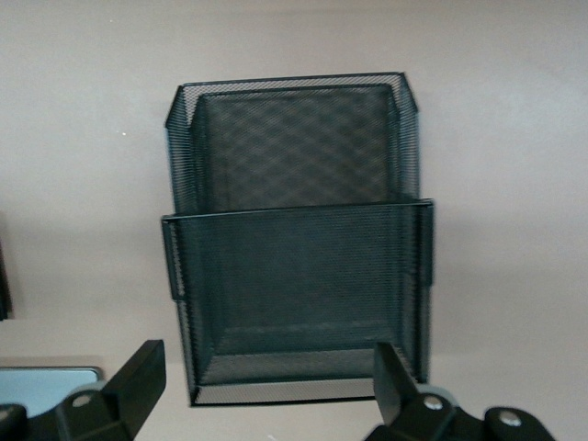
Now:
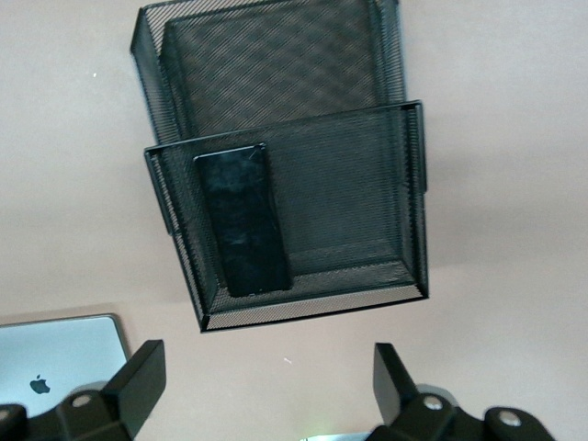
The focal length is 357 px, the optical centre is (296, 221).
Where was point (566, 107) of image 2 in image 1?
[567, 213]
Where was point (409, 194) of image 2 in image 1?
[415, 286]
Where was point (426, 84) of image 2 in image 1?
[436, 178]
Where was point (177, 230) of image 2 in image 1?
[182, 297]
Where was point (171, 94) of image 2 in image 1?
[194, 162]
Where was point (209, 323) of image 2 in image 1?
[198, 396]
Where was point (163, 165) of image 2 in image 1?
[178, 233]
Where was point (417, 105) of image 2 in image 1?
[429, 205]
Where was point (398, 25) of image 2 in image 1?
[416, 130]
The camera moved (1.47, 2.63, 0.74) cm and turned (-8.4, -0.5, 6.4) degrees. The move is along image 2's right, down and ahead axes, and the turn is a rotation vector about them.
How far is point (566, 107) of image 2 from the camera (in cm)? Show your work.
Match in image 1: (567, 213)
Lens distortion: small
Corrected for the turn = (567, 213) rotated by (8.4, 0.5, -6.4) degrees = (572, 129)
Shift in y = 129 − 107 = 22 px
Pixels from centre = 129 − 221 = -92 px
Depth = (focal length × move down − pixels from centre × move ahead) / shift = (357 × 2.63 − (-92) × 0.74) / 22 = (938.91 − (-68.08)) / 22 = 1006.99 / 22 = 45.8 cm
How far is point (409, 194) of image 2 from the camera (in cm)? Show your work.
Match in image 1: (415, 286)
Lens distortion: small
Corrected for the turn = (415, 286) rotated by (8.4, 0.5, -6.4) degrees = (420, 220)
Shift in y = 220 − 194 = 26 px
Pixels from centre = 220 − 221 = -1 px
Depth = (focal length × move down − pixels from centre × move ahead) / shift = (357 × 2.63 − (-1) × 0.74) / 26 = (938.91 − (-0.74)) / 26 = 939.65 / 26 = 36.1 cm
